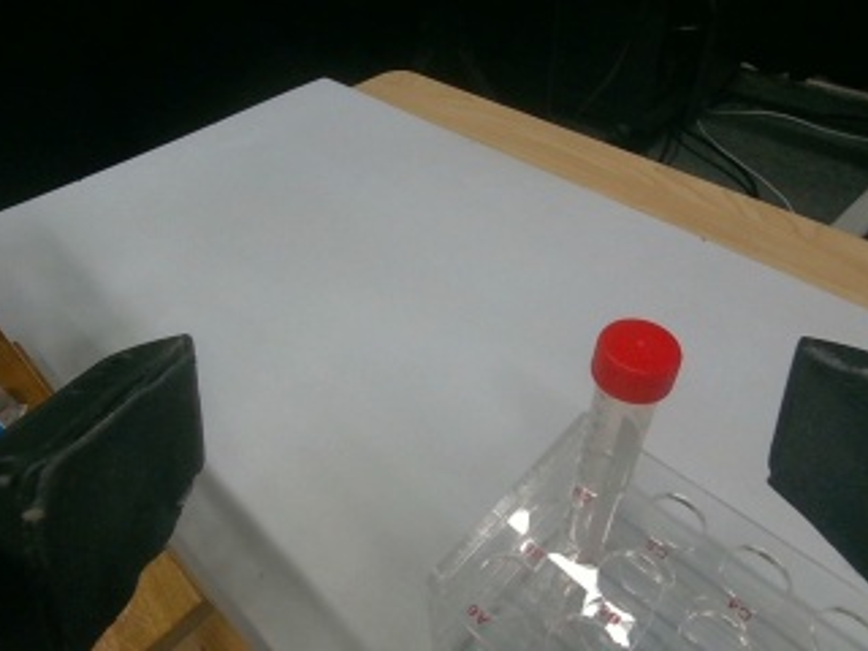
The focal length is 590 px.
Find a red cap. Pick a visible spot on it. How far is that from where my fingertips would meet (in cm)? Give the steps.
Where the fingertips would meet: at (471, 359), depth ~ 11.2 cm
Red cap: at (638, 348), depth ~ 14.6 cm
Ahead = object depth - fingertip depth = 14.6 - 11.2 = 3.4 cm
Right of the fingertips ~ 4.4 cm
Down from the fingertips ~ -0.1 cm
Distance = sqrt(ahead**2 + right**2 + down**2) = sqrt(3.4**2 + 4.4**2 + (-0.1)**2) = 5.6 cm
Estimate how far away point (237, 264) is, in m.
0.385
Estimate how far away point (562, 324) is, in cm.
33.0
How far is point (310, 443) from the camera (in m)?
0.283
